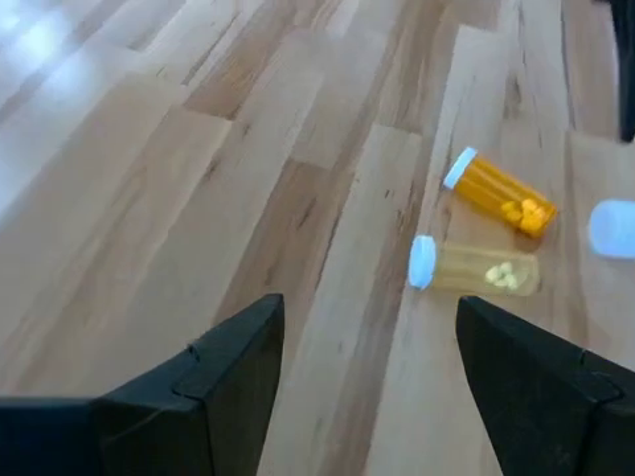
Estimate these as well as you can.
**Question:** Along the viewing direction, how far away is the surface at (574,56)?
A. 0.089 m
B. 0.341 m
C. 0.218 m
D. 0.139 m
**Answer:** B

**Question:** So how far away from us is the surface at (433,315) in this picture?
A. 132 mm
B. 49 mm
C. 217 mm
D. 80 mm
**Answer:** C

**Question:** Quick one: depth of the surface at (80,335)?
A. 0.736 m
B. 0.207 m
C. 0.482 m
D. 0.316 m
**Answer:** B

